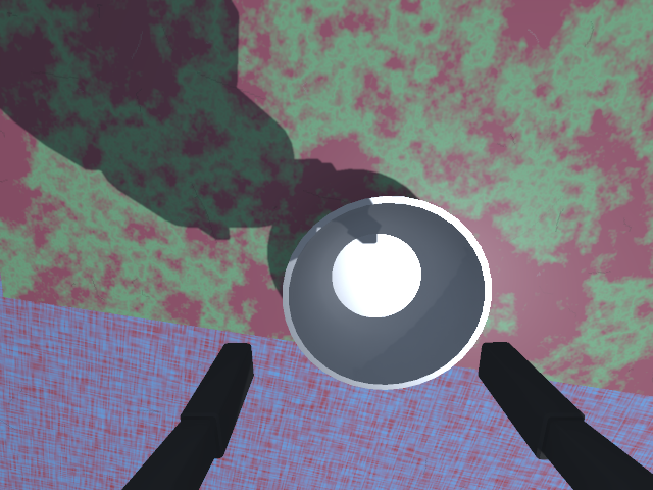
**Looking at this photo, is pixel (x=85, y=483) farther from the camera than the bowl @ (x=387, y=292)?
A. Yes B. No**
A

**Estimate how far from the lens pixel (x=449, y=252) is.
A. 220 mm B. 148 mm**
B

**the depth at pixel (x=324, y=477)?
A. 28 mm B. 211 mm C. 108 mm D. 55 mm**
B

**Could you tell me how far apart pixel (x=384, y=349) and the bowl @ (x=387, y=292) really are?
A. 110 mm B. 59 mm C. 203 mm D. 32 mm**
D

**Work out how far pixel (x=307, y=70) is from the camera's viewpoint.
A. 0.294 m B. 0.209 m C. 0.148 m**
C

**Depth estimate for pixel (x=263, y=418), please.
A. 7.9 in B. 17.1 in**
A

